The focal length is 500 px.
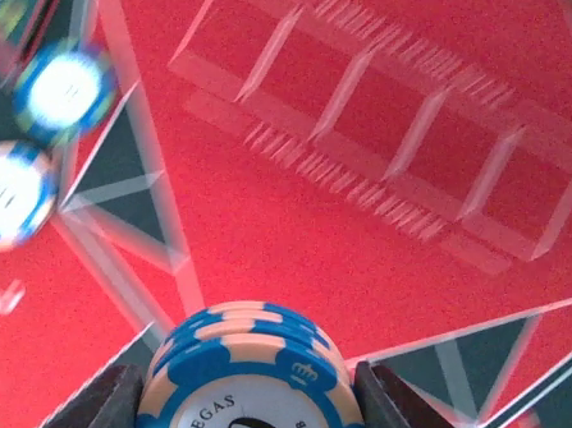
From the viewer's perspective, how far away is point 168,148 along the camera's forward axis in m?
0.22

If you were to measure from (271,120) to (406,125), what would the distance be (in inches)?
2.36

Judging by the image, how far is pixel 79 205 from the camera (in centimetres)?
21.4

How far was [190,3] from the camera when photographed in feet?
0.73

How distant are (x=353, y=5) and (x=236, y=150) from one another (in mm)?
85

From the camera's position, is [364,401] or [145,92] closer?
[364,401]

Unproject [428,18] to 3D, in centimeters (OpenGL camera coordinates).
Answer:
(6.4, 8.9, -23.2)

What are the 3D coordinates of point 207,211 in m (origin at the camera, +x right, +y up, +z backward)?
(-0.035, 0.001, -0.218)

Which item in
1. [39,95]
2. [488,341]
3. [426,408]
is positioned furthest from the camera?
[488,341]

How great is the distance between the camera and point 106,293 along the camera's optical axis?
0.21m

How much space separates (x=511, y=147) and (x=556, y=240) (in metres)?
0.05

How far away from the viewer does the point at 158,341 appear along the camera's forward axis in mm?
213

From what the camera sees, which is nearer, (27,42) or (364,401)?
(364,401)

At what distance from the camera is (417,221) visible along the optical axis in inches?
8.90

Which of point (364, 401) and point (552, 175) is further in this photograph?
point (552, 175)

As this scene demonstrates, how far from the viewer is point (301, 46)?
22.6 cm

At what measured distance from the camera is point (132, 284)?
0.21 metres

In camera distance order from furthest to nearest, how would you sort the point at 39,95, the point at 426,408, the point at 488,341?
1. the point at 488,341
2. the point at 39,95
3. the point at 426,408

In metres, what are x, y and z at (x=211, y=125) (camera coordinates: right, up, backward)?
(-0.033, 0.039, -0.221)

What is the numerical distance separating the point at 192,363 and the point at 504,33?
21.8cm

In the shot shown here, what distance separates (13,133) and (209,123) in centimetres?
8.8

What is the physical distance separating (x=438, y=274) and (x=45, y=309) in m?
0.17

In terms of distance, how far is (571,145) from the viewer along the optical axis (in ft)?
0.77
